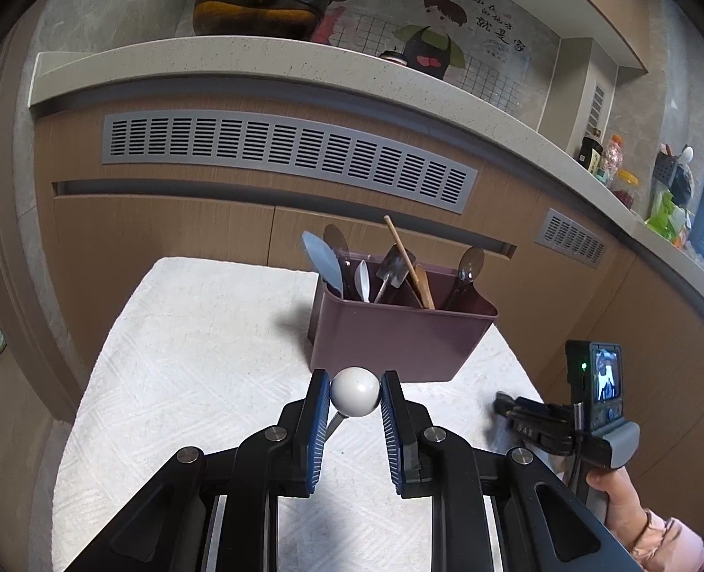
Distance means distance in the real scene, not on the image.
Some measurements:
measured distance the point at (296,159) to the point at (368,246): 17.6 cm.
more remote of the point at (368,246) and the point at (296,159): The point at (368,246).
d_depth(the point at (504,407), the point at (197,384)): 5.1 cm.
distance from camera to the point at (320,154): 36.8 cm.
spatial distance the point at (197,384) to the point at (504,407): 33.2 cm.
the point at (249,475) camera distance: 5.6 cm.
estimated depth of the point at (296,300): 38.4 cm.
